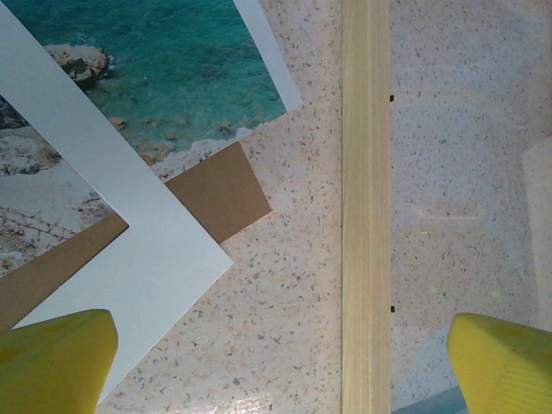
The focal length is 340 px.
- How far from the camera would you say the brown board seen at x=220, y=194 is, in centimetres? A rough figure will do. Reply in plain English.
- The distance between the lens and the brown board seen at x=220, y=194 is 18 centimetres.
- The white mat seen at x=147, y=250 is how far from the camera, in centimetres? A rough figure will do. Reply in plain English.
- From the lens, the white mat seen at x=147, y=250 is about 16 centimetres away.
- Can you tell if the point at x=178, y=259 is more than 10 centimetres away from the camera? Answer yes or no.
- yes
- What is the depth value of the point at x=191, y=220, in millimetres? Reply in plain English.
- In this image, the depth of the point at x=191, y=220 is roughly 171 millimetres.
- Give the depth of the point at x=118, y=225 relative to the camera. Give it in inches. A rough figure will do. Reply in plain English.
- The distance from the camera to the point at x=118, y=225 is 6 inches.
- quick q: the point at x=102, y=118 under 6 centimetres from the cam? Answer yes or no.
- no
